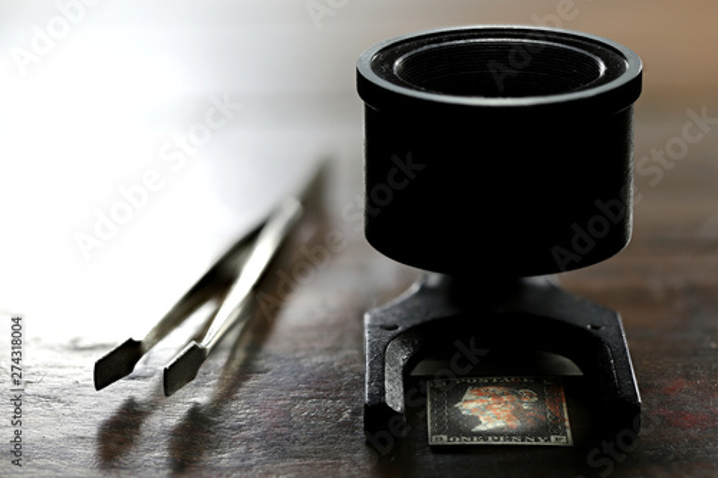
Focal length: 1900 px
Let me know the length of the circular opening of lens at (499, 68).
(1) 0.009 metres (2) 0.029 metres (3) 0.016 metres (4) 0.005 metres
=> 2
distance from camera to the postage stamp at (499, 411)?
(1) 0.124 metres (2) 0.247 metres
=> 2
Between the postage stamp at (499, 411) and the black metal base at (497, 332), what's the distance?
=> 0.019 metres
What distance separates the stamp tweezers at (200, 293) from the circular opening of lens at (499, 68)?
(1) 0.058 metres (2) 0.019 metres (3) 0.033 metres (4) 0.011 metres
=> 1
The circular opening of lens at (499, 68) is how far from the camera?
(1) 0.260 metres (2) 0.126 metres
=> 1
